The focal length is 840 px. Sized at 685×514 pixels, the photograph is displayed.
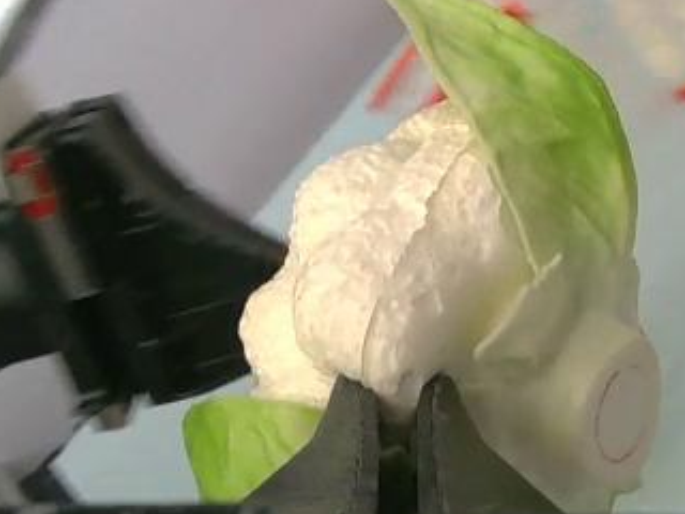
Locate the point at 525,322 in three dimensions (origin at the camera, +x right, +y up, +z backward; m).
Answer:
(0.030, -0.010, -0.133)

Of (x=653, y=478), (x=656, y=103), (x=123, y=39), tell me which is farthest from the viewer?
(x=123, y=39)

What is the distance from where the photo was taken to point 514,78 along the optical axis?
147 millimetres

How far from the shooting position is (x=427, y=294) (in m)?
0.13

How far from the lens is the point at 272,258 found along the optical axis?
11.29 inches

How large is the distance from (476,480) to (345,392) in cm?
3.9

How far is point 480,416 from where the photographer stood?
0.434ft

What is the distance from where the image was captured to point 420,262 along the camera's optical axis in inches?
5.07

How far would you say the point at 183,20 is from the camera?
81.9cm

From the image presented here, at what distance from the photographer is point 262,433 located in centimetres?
14.6

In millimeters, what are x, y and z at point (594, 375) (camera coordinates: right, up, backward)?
(43, -19, -137)

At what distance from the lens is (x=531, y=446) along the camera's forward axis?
0.448 feet

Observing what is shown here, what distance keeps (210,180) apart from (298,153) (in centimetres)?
11.1

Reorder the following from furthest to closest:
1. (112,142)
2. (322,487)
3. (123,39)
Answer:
1. (123,39)
2. (112,142)
3. (322,487)

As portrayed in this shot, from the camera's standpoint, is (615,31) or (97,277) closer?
(97,277)

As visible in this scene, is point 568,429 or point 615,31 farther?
point 615,31

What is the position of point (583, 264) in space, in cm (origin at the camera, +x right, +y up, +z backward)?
(4.2, 0.0, -14.0)

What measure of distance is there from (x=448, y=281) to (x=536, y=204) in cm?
2.1

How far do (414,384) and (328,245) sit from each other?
0.03 metres

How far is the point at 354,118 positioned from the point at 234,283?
545 mm

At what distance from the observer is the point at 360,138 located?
78.2 centimetres

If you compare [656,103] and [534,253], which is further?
[656,103]

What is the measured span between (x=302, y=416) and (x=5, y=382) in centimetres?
75.8
